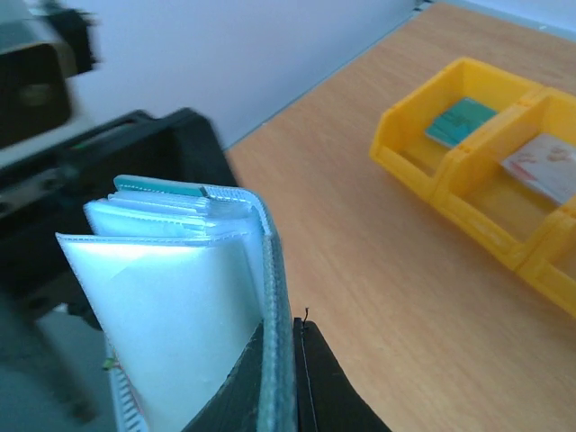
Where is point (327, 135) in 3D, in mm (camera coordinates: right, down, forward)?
(71, -133, 606)

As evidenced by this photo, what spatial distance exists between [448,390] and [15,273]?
1.220 ft

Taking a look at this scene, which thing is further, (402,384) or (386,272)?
(386,272)

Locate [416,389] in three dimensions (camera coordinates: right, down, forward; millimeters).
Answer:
(134, 180, 358)

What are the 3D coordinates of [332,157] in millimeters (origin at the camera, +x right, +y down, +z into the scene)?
(76, -91, 574)

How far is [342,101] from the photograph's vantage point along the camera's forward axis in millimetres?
639

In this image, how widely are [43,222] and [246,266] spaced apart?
116 mm

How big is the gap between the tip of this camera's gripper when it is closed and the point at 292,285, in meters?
0.387

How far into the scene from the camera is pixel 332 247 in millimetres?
484

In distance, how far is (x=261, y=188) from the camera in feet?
1.953

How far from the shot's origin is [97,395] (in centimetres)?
49.3

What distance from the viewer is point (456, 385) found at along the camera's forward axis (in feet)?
1.138

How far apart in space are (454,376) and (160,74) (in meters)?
0.622

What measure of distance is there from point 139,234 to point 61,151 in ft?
0.307

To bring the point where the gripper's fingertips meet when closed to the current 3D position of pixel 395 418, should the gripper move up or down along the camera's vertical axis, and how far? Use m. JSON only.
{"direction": "down", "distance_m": 0.171}

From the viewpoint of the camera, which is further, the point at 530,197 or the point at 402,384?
the point at 530,197

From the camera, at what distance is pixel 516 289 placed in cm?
37.2

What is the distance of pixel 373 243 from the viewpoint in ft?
1.522

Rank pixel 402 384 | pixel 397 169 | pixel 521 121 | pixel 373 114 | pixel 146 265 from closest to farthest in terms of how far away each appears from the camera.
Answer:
pixel 146 265 → pixel 402 384 → pixel 521 121 → pixel 397 169 → pixel 373 114

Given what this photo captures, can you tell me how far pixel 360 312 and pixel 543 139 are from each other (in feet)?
1.005

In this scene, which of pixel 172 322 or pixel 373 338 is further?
pixel 373 338

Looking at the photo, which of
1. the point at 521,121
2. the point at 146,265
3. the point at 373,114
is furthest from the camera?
the point at 373,114

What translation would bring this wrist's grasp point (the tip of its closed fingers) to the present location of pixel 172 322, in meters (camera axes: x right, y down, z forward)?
(-0.034, -0.002, 0.008)

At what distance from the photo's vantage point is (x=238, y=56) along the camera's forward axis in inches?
25.97

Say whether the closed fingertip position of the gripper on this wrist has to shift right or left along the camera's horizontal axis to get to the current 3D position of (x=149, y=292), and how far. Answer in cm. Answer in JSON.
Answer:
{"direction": "left", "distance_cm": 3.9}

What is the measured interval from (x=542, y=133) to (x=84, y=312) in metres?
0.584

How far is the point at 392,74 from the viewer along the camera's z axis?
627 mm
